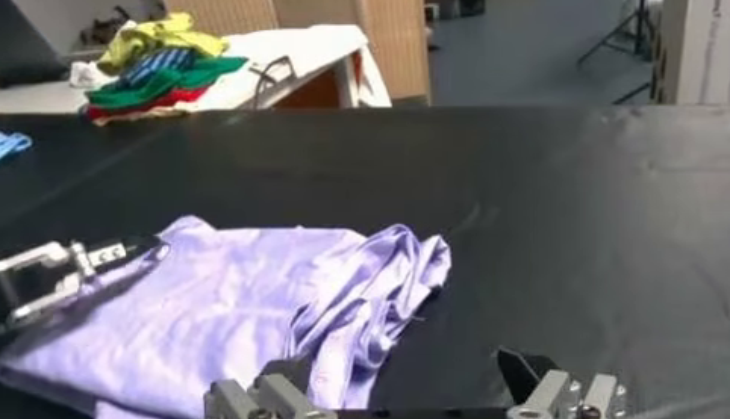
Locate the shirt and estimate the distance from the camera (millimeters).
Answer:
(244,313), 335 millimeters

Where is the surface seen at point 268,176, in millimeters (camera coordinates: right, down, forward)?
(-115, -39, 608)

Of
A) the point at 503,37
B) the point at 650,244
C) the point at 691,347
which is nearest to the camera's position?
the point at 691,347

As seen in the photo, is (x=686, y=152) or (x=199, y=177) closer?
(x=686, y=152)

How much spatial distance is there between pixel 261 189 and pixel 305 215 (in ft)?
0.320

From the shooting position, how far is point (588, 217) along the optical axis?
1.345 feet

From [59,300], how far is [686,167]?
1.678ft

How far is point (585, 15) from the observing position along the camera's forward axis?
404.6cm

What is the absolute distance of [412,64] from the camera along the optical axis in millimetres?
2792

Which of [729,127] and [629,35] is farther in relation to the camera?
[629,35]

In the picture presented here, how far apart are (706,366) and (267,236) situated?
319mm

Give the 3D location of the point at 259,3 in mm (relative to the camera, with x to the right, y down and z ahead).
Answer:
(-501, -979, 2464)

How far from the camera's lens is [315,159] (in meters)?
0.619

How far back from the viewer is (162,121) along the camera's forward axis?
89.3 cm

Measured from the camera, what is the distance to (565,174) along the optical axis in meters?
0.474

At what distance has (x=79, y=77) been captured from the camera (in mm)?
1320

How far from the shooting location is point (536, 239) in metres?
0.399

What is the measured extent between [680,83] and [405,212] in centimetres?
100.3
